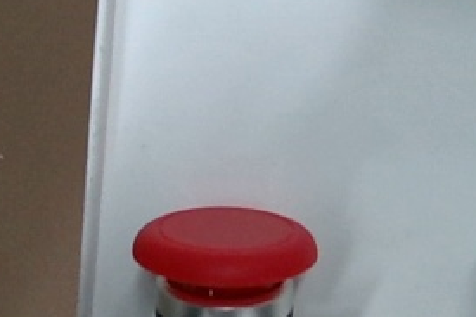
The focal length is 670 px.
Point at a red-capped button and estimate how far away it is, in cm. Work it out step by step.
Pixel: (222, 255)
Endpoints: (134, 255), (315, 255)
Apparent span = 315 − 134 = 181 px
True span ≈ 3.9 cm
Distance = focal length × true span ÷ apparent span = 670 × 3.9 ÷ 181 = 14.4 cm
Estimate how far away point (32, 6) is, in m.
0.30
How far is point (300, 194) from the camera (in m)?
0.17
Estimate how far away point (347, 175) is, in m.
0.17
